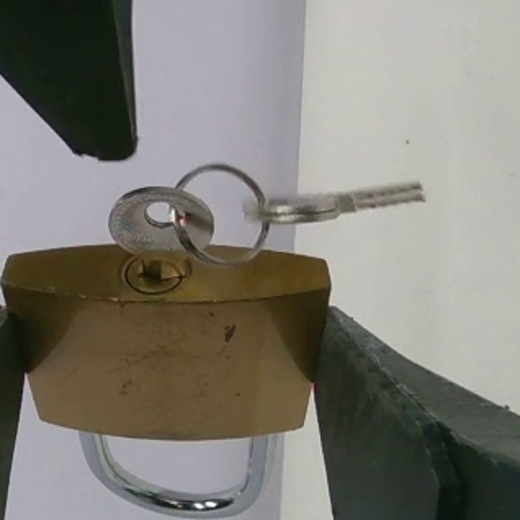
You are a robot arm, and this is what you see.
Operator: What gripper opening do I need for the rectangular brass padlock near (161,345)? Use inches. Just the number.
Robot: 1.6
